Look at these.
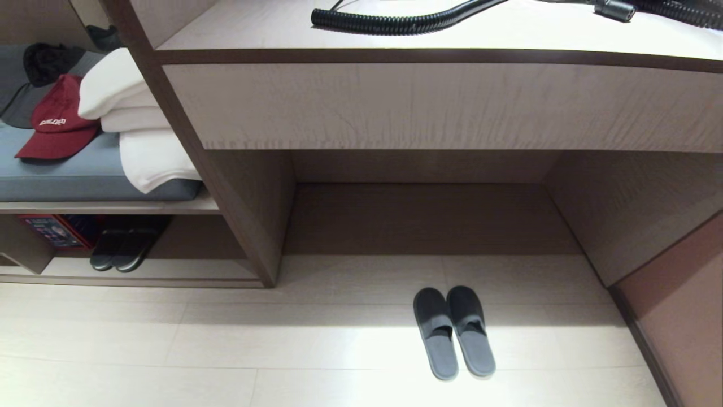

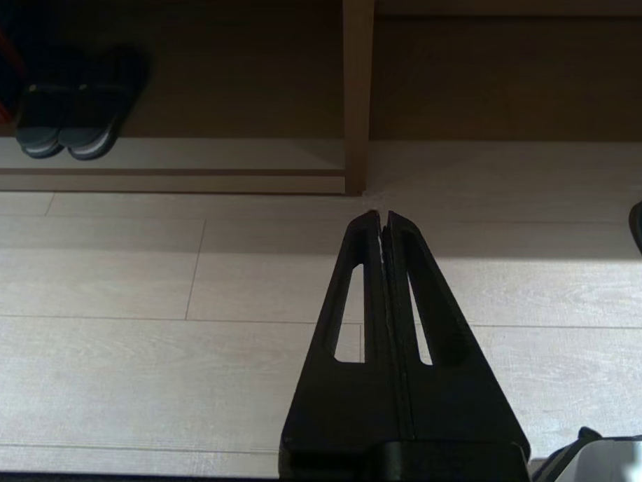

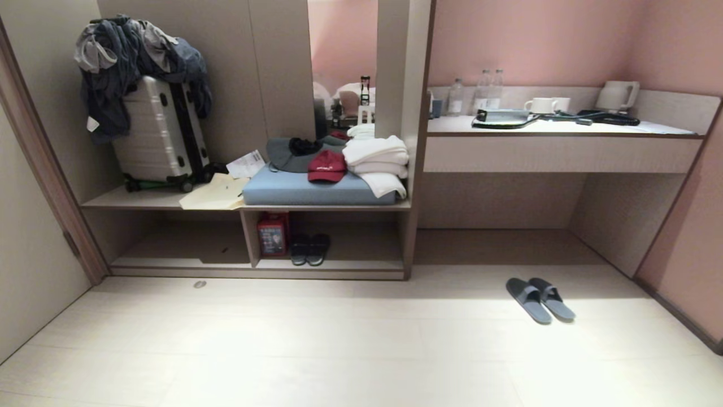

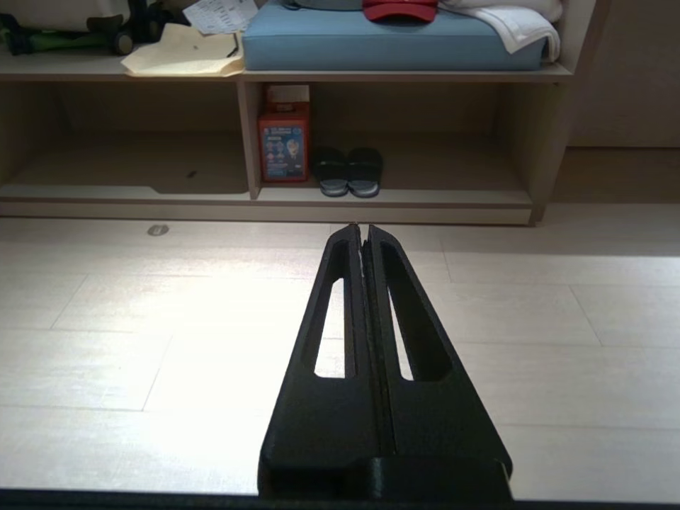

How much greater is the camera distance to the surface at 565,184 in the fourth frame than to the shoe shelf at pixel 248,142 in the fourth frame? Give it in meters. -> 0.33
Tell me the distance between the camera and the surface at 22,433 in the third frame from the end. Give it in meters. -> 0.69
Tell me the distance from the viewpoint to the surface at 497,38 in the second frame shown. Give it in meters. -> 1.04
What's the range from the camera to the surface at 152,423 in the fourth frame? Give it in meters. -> 0.83
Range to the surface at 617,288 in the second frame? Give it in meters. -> 0.74
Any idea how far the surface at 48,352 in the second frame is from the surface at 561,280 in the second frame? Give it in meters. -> 0.86
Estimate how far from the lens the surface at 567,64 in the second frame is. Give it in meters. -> 0.99
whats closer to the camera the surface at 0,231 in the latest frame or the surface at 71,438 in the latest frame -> surface at 71,438 in the latest frame
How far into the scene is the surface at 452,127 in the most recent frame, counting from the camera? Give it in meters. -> 1.69
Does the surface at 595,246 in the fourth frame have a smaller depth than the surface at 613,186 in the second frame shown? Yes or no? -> No
